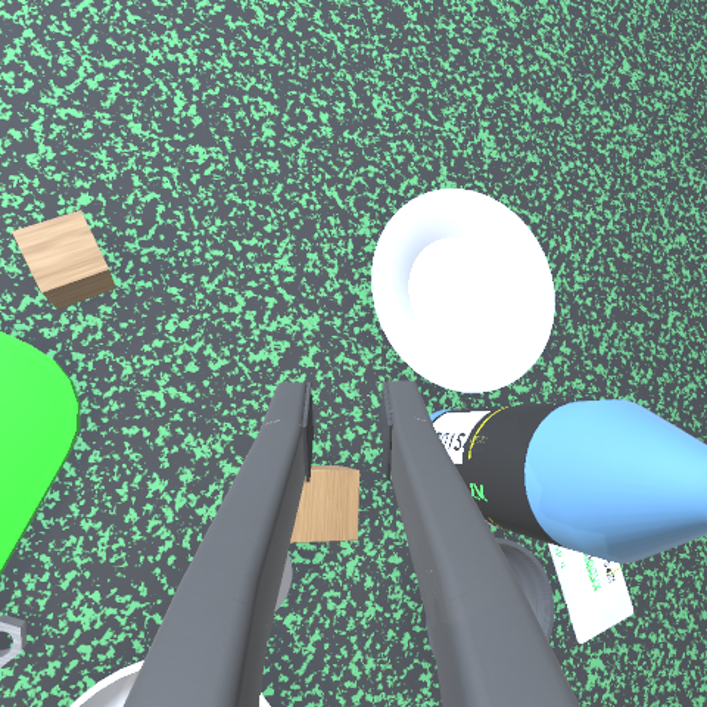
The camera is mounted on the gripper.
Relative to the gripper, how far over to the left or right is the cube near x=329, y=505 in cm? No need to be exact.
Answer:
1 to the left
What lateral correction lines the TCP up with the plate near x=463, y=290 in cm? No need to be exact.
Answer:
8 to the right
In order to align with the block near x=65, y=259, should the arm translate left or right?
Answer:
left
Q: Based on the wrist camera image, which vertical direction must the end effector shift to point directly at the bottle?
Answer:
down
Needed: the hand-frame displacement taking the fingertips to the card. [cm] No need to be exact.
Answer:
17 to the right, 25 down, 13 forward
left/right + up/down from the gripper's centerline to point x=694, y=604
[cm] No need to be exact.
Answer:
27 to the right, 28 down
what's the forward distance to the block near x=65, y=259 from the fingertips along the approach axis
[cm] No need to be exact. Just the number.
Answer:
13
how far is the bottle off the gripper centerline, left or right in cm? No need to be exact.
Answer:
10 to the right
